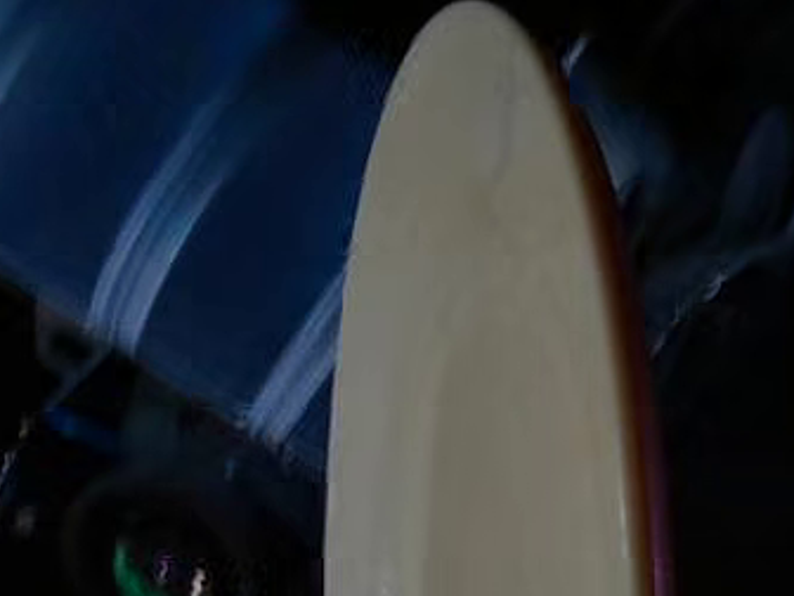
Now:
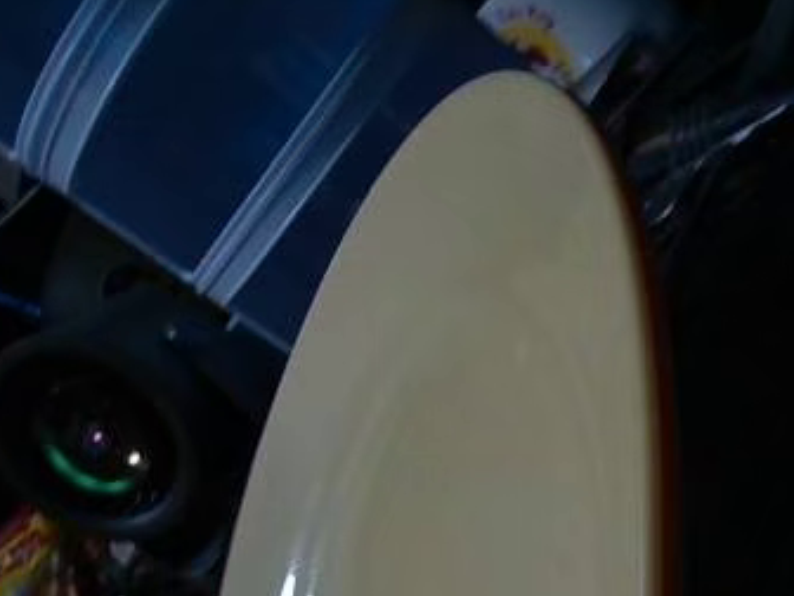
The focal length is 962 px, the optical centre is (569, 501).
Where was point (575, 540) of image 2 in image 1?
out of view
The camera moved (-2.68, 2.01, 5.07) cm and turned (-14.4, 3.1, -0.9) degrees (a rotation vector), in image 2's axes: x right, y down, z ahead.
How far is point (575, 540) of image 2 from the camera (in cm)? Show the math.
Same point in image 1: out of view, so can't triangulate
Depth: about 14.2 cm
